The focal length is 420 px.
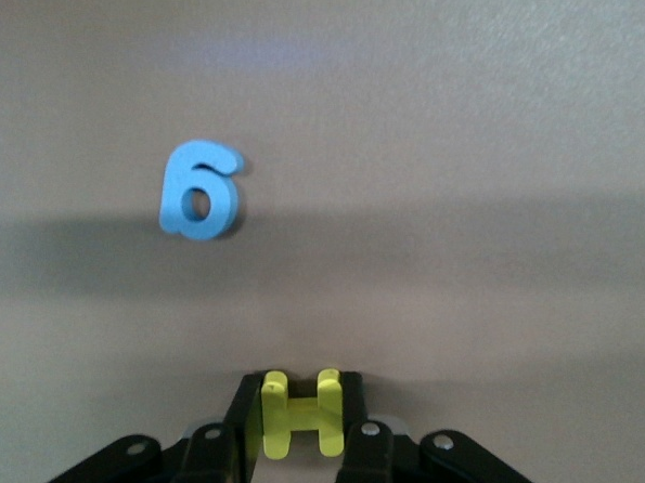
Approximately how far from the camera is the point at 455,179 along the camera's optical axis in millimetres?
136

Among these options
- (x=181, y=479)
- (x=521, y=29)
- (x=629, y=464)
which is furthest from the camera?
(x=629, y=464)

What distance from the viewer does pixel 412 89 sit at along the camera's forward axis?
0.432 feet

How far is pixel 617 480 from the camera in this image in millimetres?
152

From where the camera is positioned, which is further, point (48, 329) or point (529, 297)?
point (48, 329)

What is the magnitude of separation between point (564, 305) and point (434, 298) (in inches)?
1.73

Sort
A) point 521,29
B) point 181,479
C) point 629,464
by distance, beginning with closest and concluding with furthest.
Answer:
point 181,479 → point 521,29 → point 629,464

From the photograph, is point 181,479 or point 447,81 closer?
point 181,479

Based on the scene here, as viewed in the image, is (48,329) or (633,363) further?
(48,329)

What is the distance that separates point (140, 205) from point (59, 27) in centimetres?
6.4

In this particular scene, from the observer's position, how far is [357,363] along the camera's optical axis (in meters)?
0.154

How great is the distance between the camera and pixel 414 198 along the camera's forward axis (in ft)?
0.456

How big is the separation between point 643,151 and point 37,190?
206mm

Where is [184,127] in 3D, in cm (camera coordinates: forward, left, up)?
(14.3, 4.7, 3.9)

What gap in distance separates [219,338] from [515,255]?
110 mm

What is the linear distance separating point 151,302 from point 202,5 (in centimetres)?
10.5

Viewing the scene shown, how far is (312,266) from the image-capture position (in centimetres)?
14.8

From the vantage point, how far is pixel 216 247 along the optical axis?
151 mm

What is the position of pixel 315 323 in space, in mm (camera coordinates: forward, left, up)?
(153, 2, -30)

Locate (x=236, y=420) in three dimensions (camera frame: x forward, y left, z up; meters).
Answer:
(0.125, 0.025, -0.053)

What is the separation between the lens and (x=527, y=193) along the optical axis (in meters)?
0.134

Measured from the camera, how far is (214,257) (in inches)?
5.98
